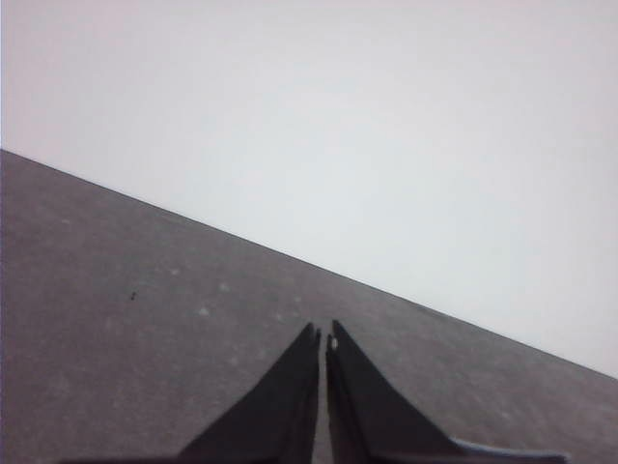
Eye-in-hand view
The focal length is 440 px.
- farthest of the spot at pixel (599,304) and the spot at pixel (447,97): The spot at pixel (599,304).
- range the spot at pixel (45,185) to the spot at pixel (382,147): 50 centimeters.
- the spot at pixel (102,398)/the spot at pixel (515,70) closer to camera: The spot at pixel (102,398).
